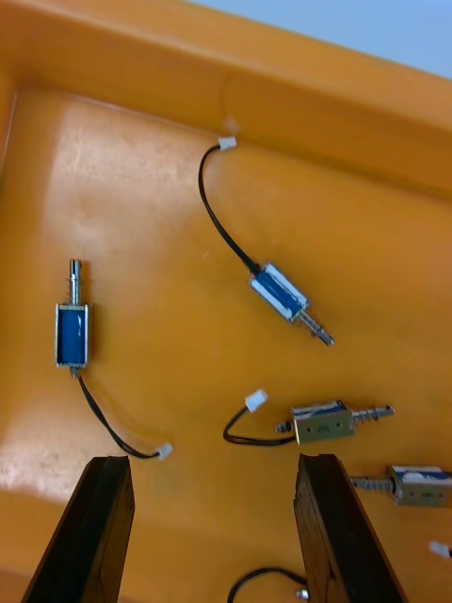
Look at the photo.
Operator: Check whether the distance from the camera to point (205, 97) exceeds 7 cm.
Robot: yes
Operator: how far away is point (204, 83) from the camera in this shot
Robot: approx. 14.0 cm
Operator: Work out how far point (273, 96) is from point (205, 97).
Robot: approx. 3.0 cm
Operator: Range to point (404, 221)?
Robot: approx. 18.8 cm
Operator: Out of point (211, 520) and point (88, 93), which one is the farther away?
Robot: point (211, 520)
